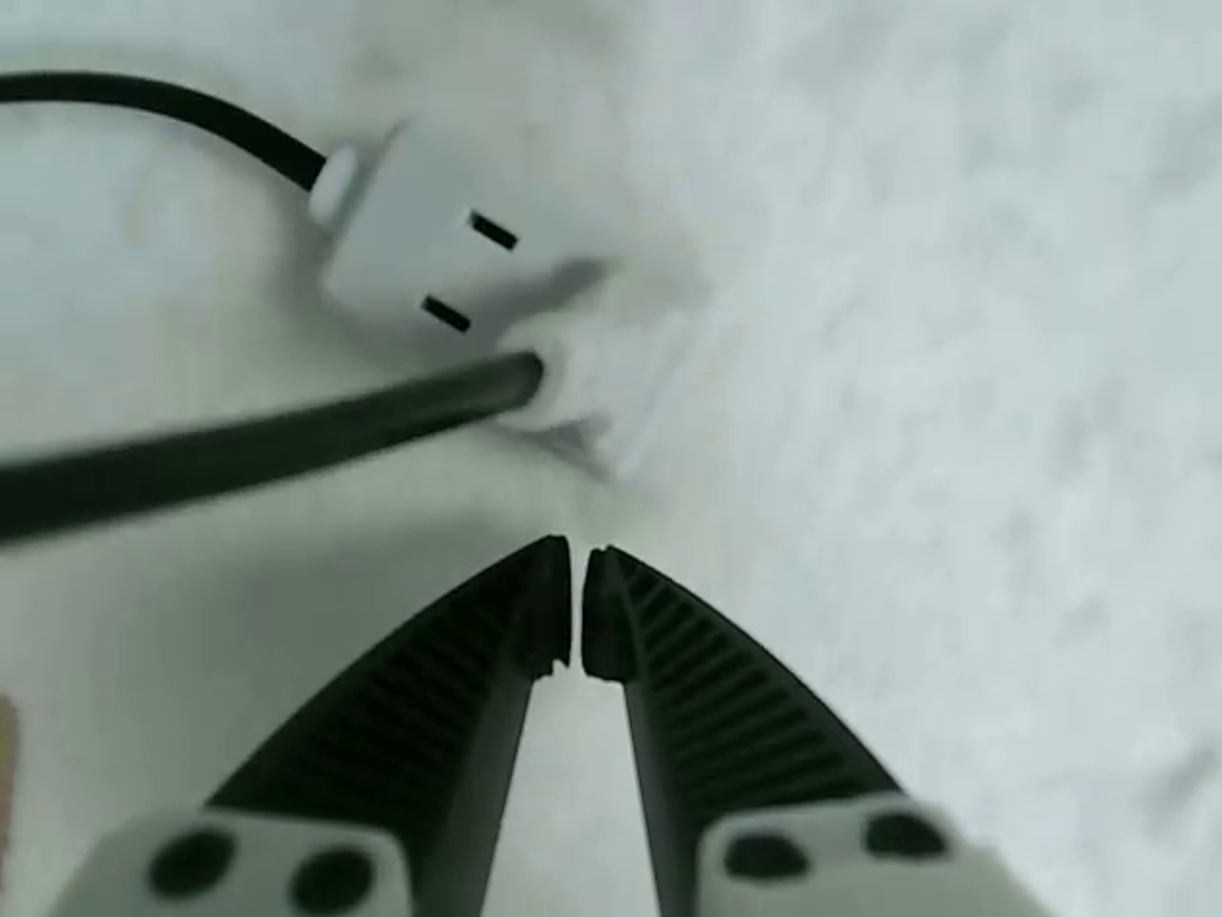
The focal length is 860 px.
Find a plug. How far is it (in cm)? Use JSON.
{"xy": [455, 249], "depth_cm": 12.4}
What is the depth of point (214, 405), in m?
0.130
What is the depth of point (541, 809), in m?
0.137
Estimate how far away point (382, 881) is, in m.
0.072
